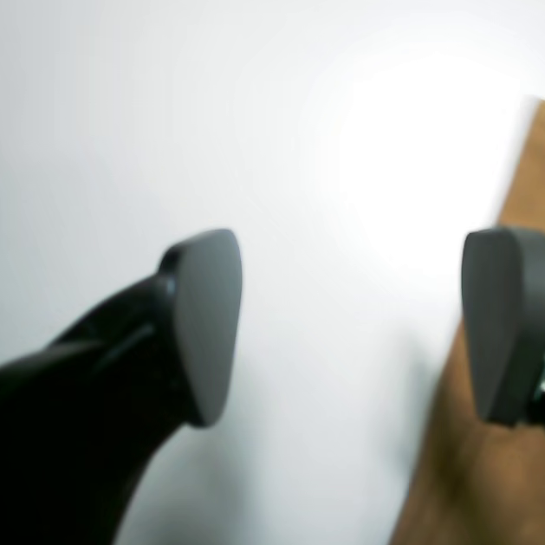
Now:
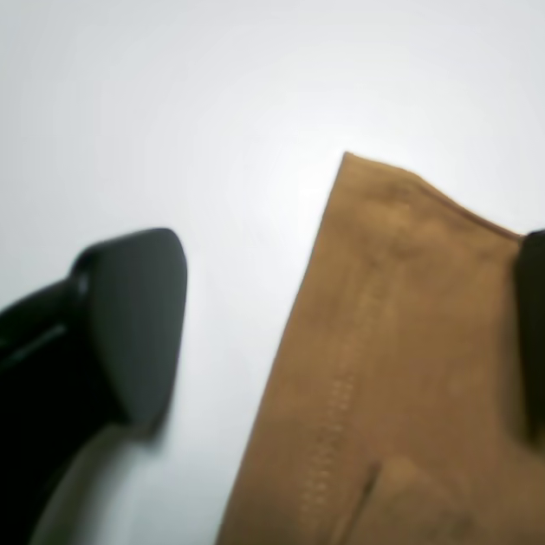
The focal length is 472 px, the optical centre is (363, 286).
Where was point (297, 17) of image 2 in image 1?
[525, 30]
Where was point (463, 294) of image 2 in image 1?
out of view
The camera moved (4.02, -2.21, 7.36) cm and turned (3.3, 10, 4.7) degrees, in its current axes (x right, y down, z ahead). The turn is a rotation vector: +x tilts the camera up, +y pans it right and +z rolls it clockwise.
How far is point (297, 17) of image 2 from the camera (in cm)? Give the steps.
Match in image 1: (525, 30)
Lens distortion: small
With the camera's turn undone = (525, 30) rotated by (-3.3, -10, -4.7) degrees = (415, 65)
Parallax in x = 415 - 297 = 118 px
Pixels from centre = 415 - 363 = 52 px
Depth = (focal length · move right - pixels from centre · move ahead) / parallax = (472 · 4.02 - 52 · 7.36) / 118 = (1897.44 - 382.72) / 118 = 1514.72 / 118 = 12.8 cm
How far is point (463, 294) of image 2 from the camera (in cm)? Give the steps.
Match in image 1: out of view, so can't triangulate
Depth by eye ≈ 11.2 cm
